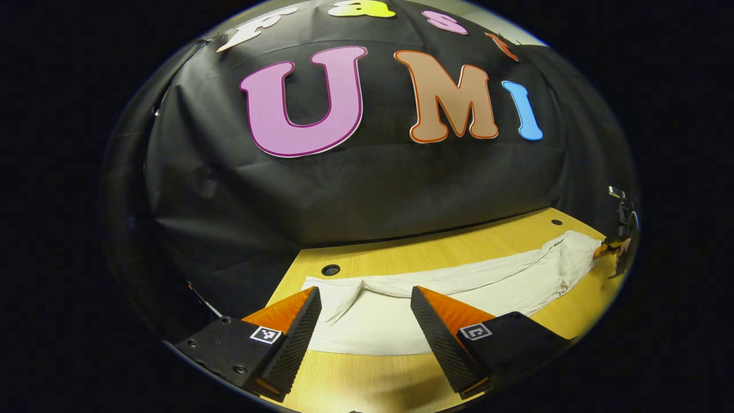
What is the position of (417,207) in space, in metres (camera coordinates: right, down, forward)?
(0.140, -0.007, 0.489)

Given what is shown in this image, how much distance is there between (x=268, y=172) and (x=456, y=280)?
51.2 cm

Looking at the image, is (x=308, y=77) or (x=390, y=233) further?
(x=390, y=233)

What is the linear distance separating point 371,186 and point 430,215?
20.0 cm

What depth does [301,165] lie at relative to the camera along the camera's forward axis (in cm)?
39.9

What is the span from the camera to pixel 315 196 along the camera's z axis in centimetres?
44.7

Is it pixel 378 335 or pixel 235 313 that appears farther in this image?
pixel 235 313

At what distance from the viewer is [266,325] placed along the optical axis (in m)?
0.073

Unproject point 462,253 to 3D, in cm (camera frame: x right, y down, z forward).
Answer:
(26.3, 13.4, 43.9)

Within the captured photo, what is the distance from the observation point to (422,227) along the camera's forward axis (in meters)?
0.528

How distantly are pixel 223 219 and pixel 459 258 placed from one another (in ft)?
2.218

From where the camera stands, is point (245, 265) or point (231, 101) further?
point (245, 265)

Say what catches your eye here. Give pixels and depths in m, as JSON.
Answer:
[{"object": "cream trousers", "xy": [459, 286], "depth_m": 0.306}, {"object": "cuffs", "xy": [339, 295], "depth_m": 0.359}]

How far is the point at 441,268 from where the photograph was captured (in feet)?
1.260

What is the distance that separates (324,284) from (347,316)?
130mm

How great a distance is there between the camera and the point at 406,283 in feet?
1.178

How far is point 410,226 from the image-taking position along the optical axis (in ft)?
1.714

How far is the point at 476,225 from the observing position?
564 mm
